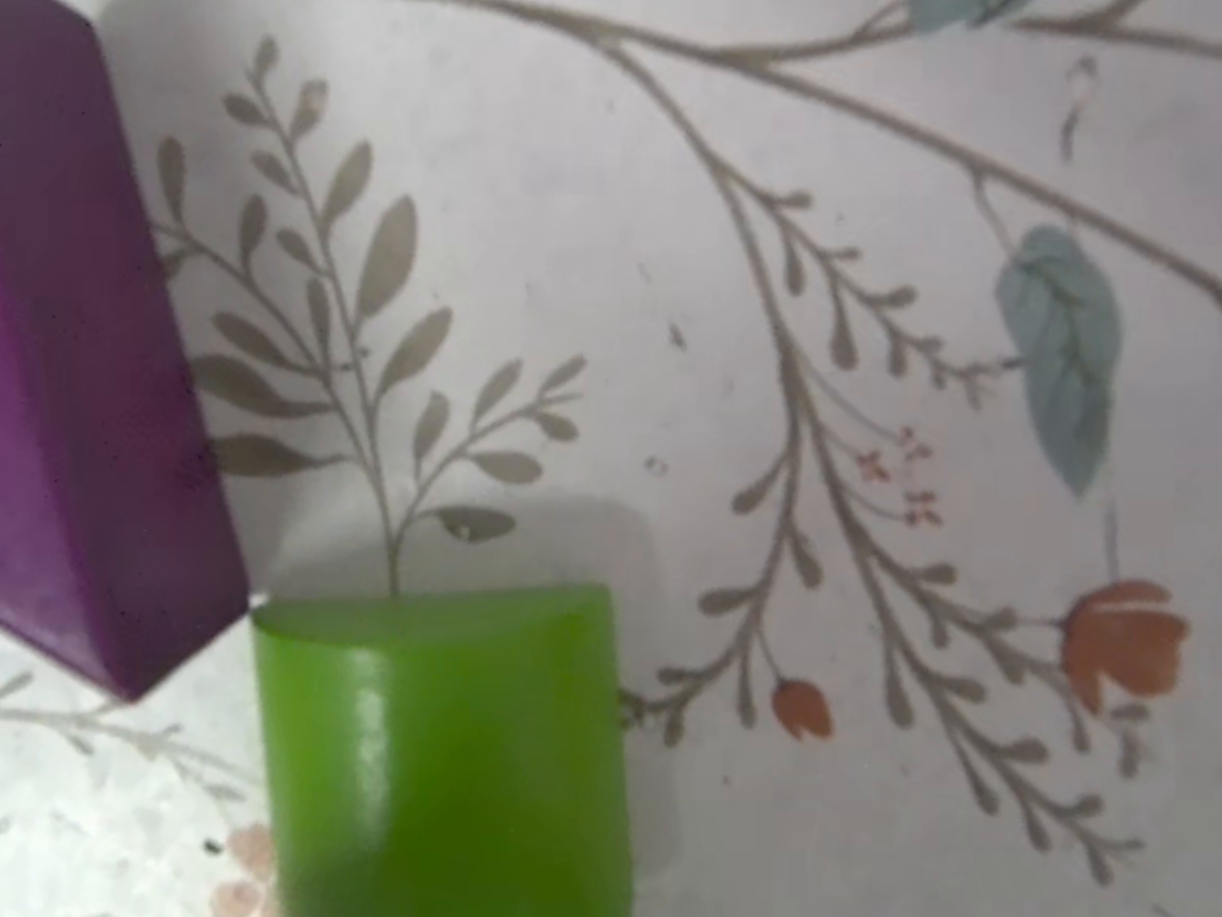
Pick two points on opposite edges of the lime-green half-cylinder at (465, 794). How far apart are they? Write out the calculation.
Real span ~ 3.2 cm
Opposite edges: (270, 808), (624, 783)
Apparent span = sqrt((624 - 270)**2 + (808 - 783)**2) = 355 px
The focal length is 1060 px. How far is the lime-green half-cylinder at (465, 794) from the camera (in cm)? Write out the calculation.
Depth = focal length * real span / apparent span = 1060 * 3.2 / 355 = 9.6 cm
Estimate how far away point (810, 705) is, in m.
0.104
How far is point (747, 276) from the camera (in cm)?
10.2
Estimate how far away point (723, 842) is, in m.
0.106
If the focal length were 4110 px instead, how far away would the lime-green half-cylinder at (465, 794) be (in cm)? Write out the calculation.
Depth = focal length * real span / apparent span = 4110 * 3.2 / 355 = 37.0 cm
